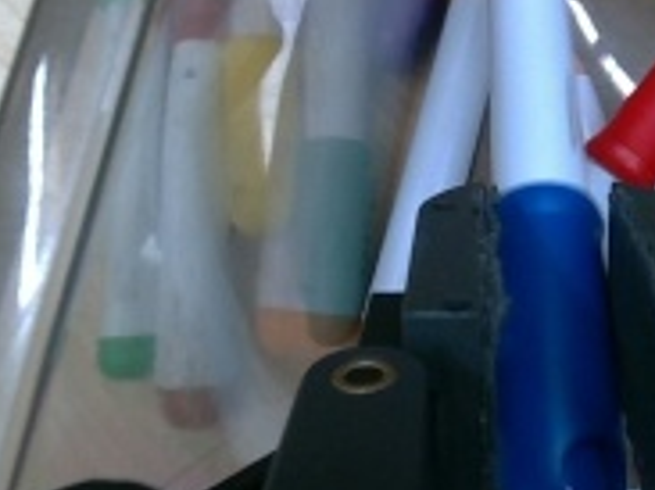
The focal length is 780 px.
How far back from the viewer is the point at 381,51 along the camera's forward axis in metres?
0.188

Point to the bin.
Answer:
[66, 173]

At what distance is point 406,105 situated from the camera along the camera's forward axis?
193 mm

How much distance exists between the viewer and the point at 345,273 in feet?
0.592

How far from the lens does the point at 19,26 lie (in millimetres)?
214

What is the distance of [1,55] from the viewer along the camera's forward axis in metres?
0.214

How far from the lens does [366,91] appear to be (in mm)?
186

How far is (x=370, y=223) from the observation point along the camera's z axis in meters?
0.184

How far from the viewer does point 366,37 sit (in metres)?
0.187

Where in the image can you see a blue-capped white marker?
[535,33]
